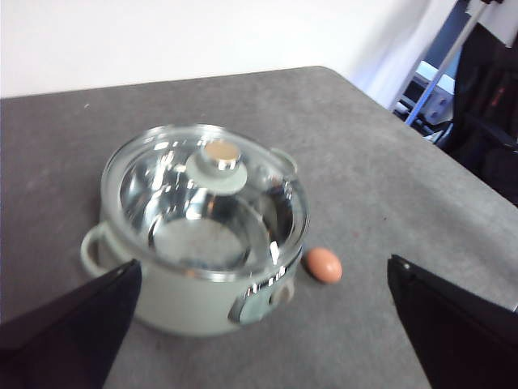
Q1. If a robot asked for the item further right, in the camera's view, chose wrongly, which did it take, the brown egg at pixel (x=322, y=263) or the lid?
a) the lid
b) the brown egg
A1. a

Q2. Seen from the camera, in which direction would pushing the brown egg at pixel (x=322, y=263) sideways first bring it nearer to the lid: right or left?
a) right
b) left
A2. b

